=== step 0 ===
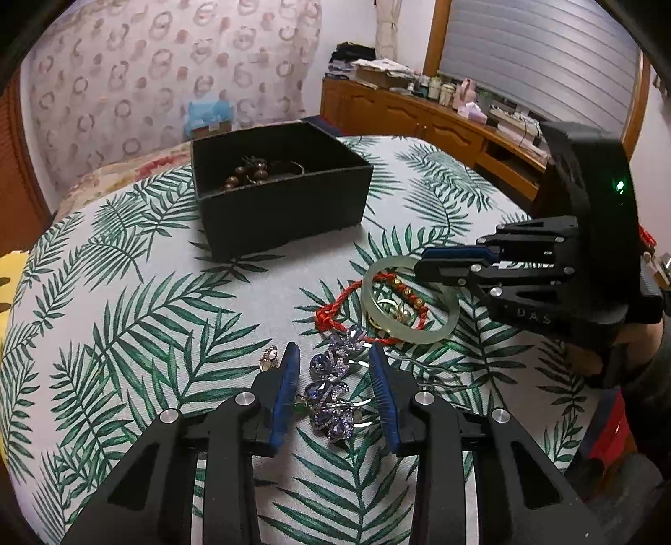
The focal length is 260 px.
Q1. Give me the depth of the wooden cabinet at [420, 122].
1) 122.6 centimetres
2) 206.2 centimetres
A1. 1

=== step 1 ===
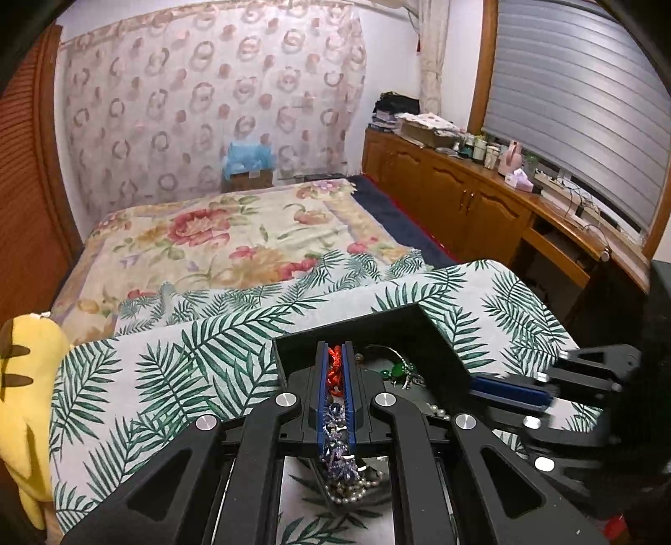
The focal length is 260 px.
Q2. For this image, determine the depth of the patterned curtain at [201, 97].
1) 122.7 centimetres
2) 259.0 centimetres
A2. 1

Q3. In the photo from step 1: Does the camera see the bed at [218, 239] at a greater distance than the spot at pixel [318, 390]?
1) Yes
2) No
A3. 1

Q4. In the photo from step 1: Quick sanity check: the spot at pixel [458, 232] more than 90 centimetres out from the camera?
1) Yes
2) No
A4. 1

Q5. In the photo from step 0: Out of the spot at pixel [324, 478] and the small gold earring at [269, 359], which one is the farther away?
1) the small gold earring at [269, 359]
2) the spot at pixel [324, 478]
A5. 1

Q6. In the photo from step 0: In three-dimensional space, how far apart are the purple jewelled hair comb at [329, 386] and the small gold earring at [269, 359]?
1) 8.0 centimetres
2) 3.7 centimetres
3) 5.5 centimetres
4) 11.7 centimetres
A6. 2

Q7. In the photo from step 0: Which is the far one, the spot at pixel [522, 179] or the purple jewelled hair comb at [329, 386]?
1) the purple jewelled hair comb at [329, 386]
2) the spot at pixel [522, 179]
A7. 2

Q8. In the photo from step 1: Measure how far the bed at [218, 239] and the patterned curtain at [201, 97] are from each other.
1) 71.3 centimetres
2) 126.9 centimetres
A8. 2

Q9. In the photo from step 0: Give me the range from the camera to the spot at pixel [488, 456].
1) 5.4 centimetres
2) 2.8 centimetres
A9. 1

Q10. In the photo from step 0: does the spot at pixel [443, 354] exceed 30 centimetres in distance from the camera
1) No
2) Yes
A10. 1

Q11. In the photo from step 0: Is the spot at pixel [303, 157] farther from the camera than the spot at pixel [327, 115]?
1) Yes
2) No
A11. 2

